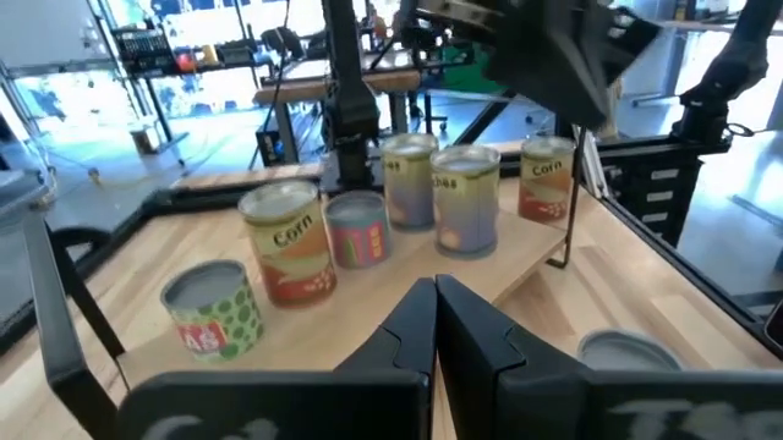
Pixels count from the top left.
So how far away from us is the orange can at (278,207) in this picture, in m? Roughly 0.326 m
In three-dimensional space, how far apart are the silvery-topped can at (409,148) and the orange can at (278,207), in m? Roughly 0.160 m
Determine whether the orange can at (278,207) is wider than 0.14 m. No
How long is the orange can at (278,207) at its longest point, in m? Roughly 0.111 m
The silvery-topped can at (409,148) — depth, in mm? Roughly 420 mm
